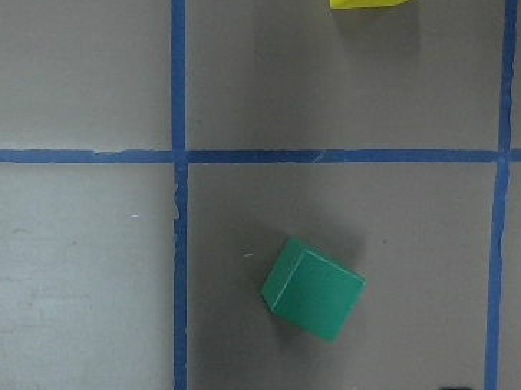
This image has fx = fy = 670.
> how wide is the green block at (307, 290), more than 2 centimeters? (Y/N)
Y
> What distance is the green block at (307, 290) from the camera at (centimeters)? Reply in plain English.
From the lens, the green block at (307, 290) is about 45.0 centimeters away.
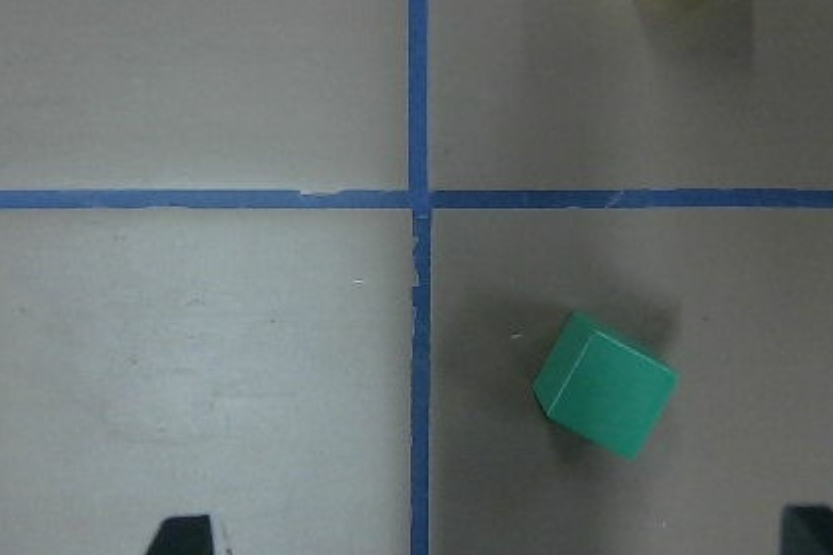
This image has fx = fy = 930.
> What distance is the green block at (601, 385) from the camera at (centimeters)? Reply in plain English.
From the lens, the green block at (601, 385) is about 45.0 centimeters away.
